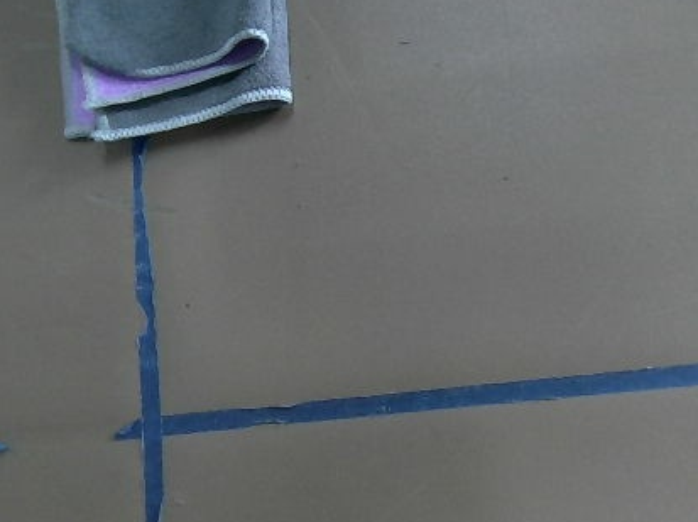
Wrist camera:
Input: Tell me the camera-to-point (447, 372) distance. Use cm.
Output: 36.6 cm
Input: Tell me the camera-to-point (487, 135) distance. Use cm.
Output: 38.1 cm
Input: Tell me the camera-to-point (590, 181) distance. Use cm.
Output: 36.8 cm
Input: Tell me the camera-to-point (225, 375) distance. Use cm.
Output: 38.5 cm
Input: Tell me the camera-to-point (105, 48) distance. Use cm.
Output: 40.7 cm
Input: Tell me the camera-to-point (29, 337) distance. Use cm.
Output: 40.7 cm
